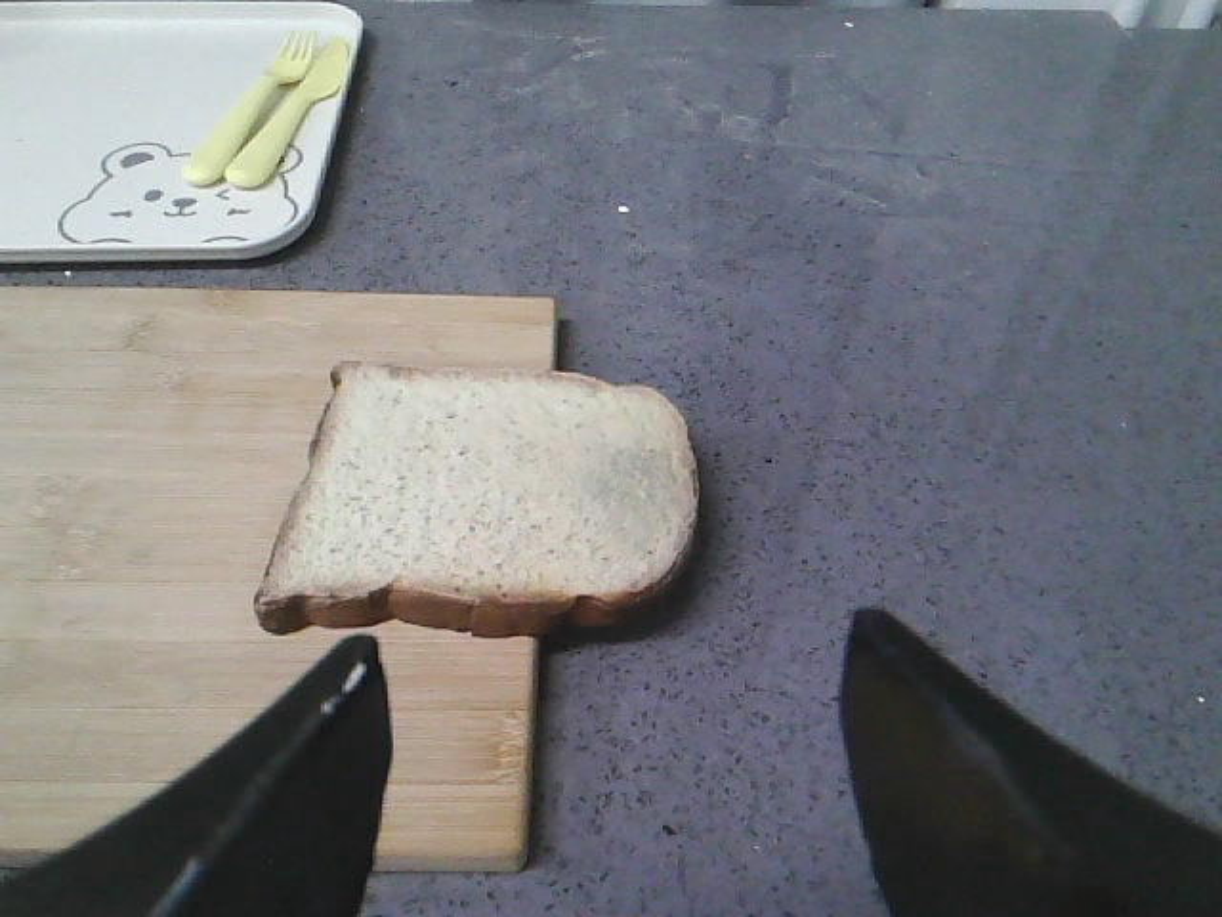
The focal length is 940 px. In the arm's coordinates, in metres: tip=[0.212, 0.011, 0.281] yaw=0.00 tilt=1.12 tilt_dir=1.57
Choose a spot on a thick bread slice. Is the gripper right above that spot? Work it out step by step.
Thick bread slice: pixel (482, 501)
Where the gripper would land: below the picture
Gap right in the picture ≈ -0.047 m
Gap up in the picture ≈ 0.145 m
Picture right, in the arm's axes = (cos(yaw), sin(yaw)) = (cos(0.00), sin(0.00)) = (1.000, 0.000)
Picture up, in the arm's axes = (-sin(yaw), cos(yaw)) = (0.000, 1.000)
Move = gap right · picture right + gap up · picture up = -0.047 · (1.000, 0.000) + 0.145 · (0.000, 1.000) = (-0.047, 0.145) m
Target = tip + move = (0.212, 0.011) + (-0.047, 0.145) = (0.165, 0.156) m
Length of the move = √((-0.047)² + 0.145²) = 0.152 m
Lined up (within 0.02 m)? 0.152 ≥ 0.02, so no
